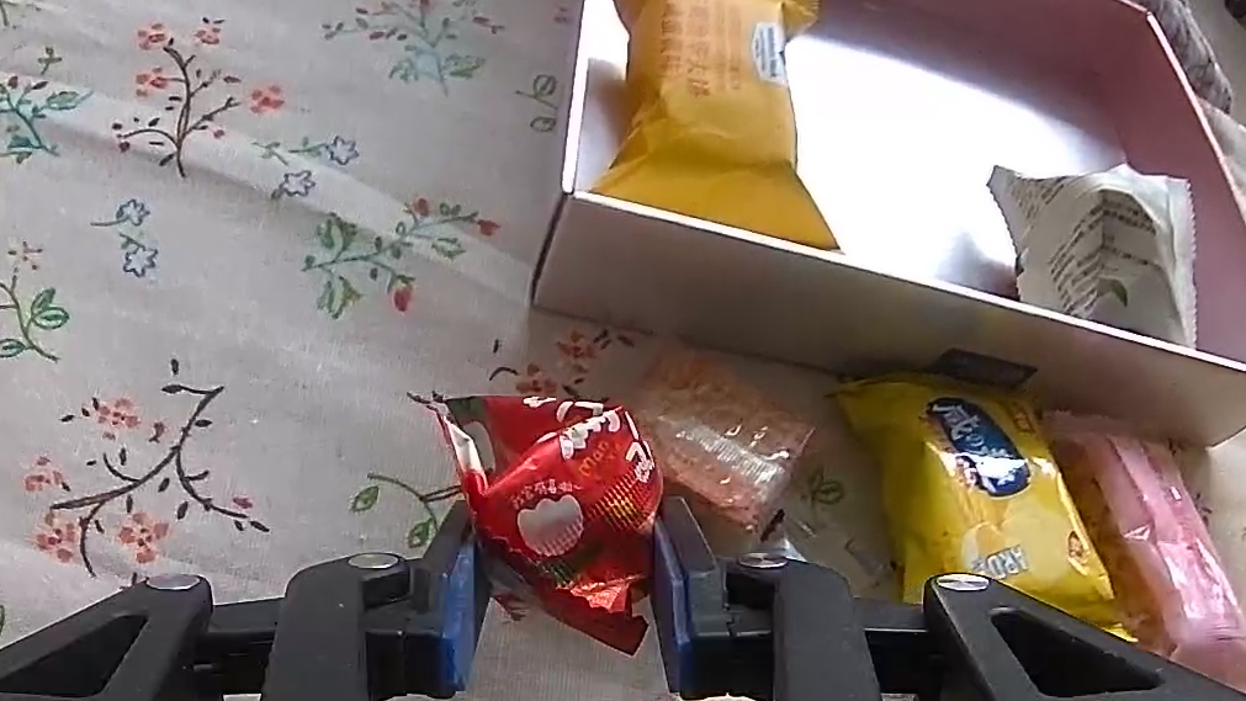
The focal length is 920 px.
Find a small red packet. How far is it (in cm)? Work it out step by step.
Pixel: (563, 486)
Opposite edges: (488, 543), (661, 481)
Apparent size = √((661 - 488)² + (543 - 481)²) = 184 px
Physical size ≈ 2.7 cm
Distance = focal length × physical size / apparent size = 920 × 2.7 / 184 = 13.5 cm
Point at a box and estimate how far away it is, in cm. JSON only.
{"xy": [954, 52], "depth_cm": 35.0}
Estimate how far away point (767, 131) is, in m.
0.231
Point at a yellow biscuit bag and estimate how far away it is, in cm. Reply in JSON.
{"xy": [975, 497], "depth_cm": 20.2}
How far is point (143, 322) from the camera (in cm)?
20.6
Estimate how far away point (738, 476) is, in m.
0.197
